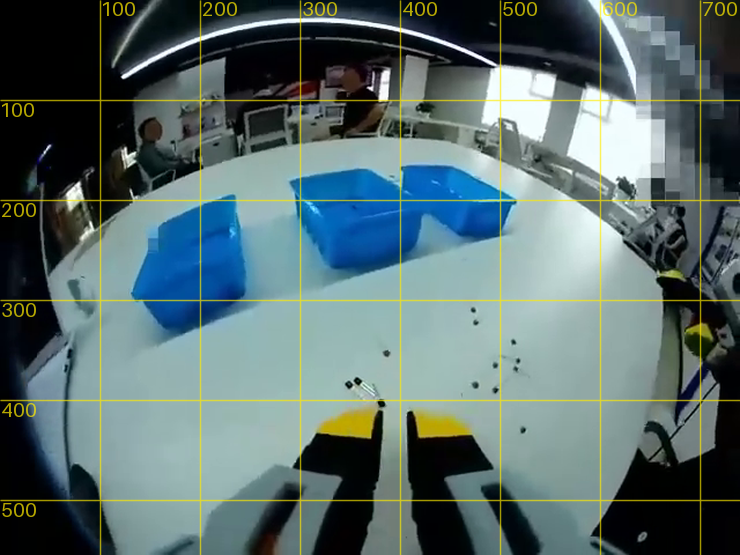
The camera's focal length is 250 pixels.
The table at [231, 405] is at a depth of 13.6 centimetres.
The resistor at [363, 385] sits 16.2 centimetres from the camera.
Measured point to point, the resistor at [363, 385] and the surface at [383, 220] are 15.4 centimetres apart.
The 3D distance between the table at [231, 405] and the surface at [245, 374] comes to 2.7 centimetres.
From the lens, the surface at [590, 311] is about 23.6 centimetres away.
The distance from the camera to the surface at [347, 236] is 22.3 centimetres.
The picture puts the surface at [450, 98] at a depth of 377.8 centimetres.
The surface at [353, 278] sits 23.8 centimetres from the camera.
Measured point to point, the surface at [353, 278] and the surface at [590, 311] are 30.0 centimetres apart.
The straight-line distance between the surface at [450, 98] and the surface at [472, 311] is 574.0 centimetres.
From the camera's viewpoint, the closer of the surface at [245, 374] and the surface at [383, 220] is the surface at [245, 374].
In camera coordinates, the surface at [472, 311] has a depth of 22.0 centimetres.
